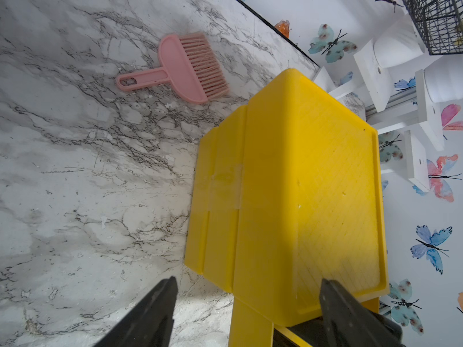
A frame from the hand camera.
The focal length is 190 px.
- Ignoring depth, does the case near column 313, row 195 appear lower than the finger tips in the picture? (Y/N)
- N
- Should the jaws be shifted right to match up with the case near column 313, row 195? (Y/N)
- Y
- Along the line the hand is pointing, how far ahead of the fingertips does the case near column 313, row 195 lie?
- 0.084 metres
